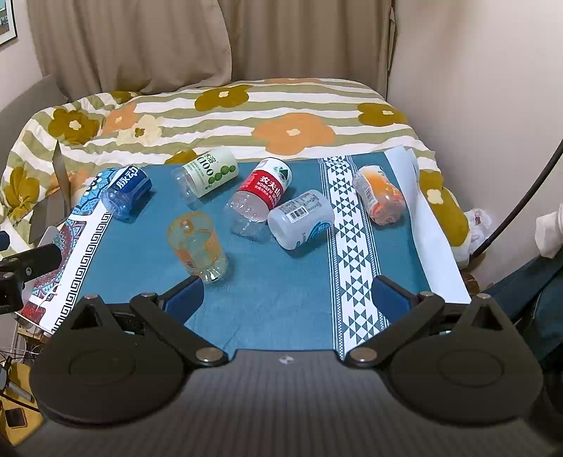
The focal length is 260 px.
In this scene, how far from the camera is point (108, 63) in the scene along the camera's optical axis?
1123 mm

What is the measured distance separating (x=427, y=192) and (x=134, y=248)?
63.4cm

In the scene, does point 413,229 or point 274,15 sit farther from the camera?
point 274,15

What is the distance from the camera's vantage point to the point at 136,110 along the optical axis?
3.628 ft

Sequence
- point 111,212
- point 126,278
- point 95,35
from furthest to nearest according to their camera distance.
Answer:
point 95,35
point 111,212
point 126,278

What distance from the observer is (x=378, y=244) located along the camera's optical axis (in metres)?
0.366

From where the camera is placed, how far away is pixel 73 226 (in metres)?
0.404

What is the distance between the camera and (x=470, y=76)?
63.4 cm

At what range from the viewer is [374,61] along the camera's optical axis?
1.268 meters

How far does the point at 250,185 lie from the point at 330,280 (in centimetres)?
17.0

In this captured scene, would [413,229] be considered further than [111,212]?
No

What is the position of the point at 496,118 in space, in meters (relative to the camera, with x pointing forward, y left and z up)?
(0.570, -0.649, 0.299)

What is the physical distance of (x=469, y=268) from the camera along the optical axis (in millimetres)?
773

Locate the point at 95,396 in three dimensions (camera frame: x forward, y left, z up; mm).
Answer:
(33, 39, -37)

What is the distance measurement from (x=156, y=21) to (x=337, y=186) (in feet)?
4.511

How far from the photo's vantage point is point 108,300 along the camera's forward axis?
30.9cm

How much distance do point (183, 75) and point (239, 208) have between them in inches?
52.45

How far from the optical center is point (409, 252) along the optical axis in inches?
13.79

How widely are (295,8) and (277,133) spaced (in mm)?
825

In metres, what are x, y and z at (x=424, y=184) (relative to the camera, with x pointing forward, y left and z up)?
(0.595, -0.352, 0.080)

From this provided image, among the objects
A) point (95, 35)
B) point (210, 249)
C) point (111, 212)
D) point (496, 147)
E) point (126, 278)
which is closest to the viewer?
point (210, 249)

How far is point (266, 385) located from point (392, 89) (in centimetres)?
155.4

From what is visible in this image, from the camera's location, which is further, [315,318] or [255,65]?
[255,65]
